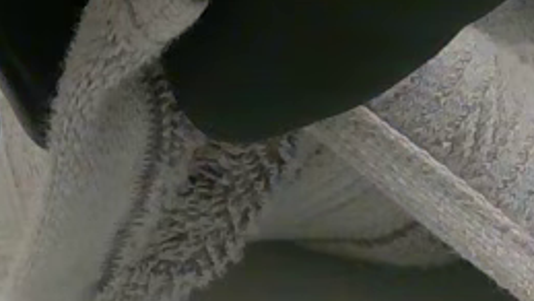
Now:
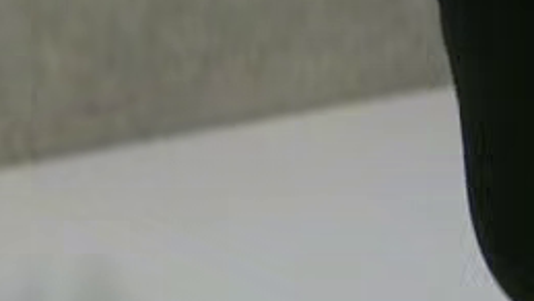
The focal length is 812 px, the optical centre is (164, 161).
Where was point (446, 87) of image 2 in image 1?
out of view
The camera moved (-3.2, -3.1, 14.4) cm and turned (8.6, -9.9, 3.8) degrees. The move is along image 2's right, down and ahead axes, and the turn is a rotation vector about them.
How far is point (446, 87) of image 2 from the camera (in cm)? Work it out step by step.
In image 1: out of view, so can't triangulate
Depth ≈ 56.9 cm
